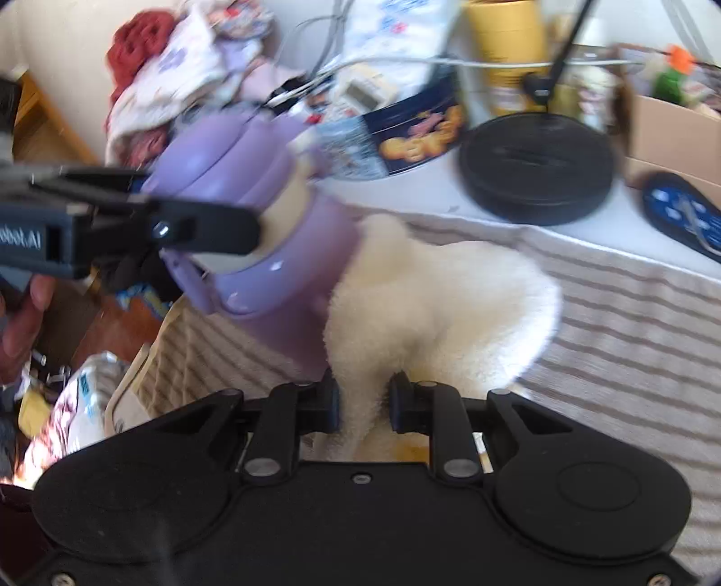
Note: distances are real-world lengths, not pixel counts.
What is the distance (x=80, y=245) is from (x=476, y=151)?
321 mm

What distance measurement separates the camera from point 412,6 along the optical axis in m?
0.207

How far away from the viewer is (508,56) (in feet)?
0.876

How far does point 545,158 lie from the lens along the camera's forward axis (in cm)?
25.5

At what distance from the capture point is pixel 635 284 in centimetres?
18.4

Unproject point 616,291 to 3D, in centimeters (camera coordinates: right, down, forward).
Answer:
(18.1, 0.0, 18.9)

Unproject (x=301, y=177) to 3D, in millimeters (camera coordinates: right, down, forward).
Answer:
(-26, -49, 139)

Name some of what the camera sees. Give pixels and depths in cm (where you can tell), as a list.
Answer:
- flask (266, 235): 13.1 cm
- fluffy cream-white cloth (432, 307)

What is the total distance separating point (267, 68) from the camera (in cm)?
46.0

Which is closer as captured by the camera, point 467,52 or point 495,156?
point 495,156

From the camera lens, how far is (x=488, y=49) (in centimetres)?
27.6

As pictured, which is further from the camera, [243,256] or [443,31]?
[443,31]

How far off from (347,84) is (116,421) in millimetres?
488

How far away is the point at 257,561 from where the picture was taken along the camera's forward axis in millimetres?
34

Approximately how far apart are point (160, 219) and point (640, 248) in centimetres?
30.7

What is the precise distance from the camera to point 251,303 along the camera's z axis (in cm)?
14.7

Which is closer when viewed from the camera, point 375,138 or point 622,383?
point 622,383

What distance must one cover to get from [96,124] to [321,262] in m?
2.437
